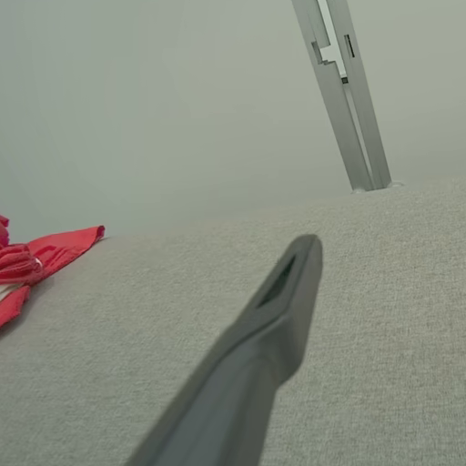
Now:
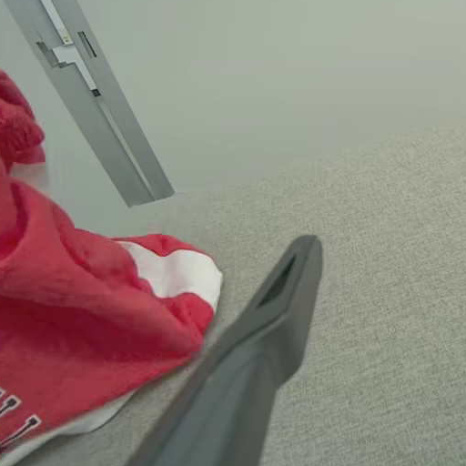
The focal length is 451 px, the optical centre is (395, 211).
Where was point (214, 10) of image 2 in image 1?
[460, 18]
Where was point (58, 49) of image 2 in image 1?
[325, 49]
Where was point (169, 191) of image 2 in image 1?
[387, 181]
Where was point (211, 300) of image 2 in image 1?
out of view
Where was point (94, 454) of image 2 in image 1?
[424, 387]
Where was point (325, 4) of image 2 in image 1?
out of view
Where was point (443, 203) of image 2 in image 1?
out of view
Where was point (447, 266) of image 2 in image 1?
out of view
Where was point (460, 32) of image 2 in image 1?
out of view
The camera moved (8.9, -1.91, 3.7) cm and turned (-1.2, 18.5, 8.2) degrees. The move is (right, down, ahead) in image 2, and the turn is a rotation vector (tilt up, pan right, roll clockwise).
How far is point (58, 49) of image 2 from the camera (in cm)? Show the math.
In image 1: (325, 49)
Lens distortion: too large to triangulate
Depth by eye ≈ 59.4 cm
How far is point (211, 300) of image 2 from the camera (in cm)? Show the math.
In image 1: out of view, so can't triangulate
Depth by eye ≈ 26.2 cm
